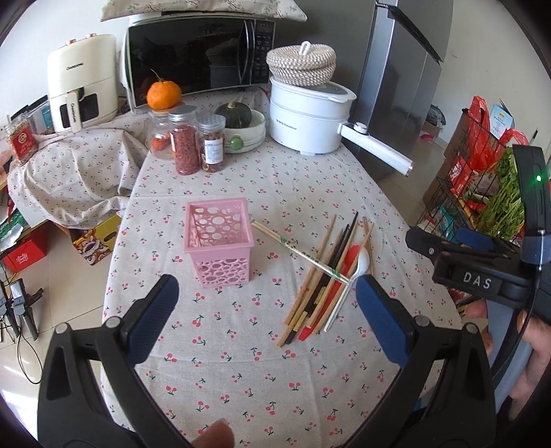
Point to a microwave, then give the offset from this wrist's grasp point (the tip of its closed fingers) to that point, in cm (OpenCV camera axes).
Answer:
(200,54), offset (-18.3, -48.2, 30.9)

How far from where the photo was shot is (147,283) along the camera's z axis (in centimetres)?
26.9

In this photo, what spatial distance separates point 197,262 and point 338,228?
0.26 metres

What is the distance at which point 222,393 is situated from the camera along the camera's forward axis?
7.14 inches

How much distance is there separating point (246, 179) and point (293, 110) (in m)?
0.20

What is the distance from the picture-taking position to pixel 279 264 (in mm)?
319

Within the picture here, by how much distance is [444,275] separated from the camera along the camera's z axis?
0.09m

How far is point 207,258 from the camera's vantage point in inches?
8.94

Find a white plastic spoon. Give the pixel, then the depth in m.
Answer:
[360, 267], 0.299 m

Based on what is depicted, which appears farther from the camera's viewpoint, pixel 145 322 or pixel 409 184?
pixel 409 184

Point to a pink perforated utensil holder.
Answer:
(218, 241)

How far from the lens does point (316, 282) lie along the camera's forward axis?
29.5 cm

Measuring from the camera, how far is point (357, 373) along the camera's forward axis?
0.20 m

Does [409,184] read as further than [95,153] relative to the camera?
Yes

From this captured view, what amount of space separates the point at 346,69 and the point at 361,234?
0.55m

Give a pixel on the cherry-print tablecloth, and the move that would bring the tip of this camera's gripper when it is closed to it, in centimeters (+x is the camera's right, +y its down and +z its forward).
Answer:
(241,362), offset (-3.0, 14.3, 8.2)

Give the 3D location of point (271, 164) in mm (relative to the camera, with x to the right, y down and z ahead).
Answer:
(12, -124, 495)

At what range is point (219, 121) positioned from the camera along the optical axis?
0.38 metres

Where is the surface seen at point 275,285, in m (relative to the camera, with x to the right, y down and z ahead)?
(0.013, 0.098, 0.294)

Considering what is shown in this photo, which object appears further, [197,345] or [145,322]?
[197,345]

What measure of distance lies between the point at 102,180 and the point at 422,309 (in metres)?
0.84

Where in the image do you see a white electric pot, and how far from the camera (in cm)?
[309,117], 45.2 cm
